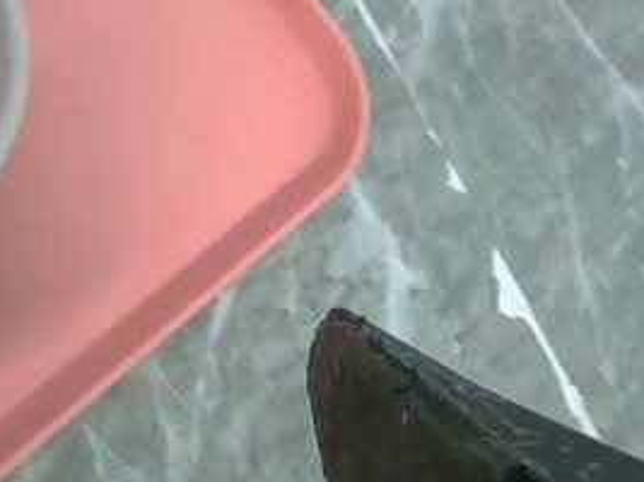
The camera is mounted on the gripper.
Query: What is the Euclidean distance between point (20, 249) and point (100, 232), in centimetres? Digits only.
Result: 2.2
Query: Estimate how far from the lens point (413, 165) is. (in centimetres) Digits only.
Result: 32.6
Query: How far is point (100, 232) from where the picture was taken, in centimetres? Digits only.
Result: 26.7
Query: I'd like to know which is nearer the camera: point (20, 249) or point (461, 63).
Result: point (20, 249)
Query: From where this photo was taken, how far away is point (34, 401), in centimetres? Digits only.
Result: 24.8
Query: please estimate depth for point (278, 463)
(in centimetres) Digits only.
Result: 28.4
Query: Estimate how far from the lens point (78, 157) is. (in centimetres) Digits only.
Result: 26.7
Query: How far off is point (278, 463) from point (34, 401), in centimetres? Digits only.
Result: 7.0
